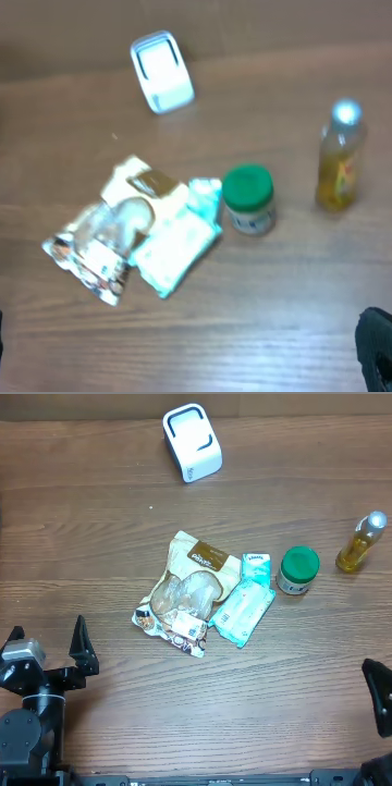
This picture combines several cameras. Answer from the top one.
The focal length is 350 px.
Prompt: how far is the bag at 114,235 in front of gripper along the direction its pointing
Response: 383 mm

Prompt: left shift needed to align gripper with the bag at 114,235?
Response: Yes

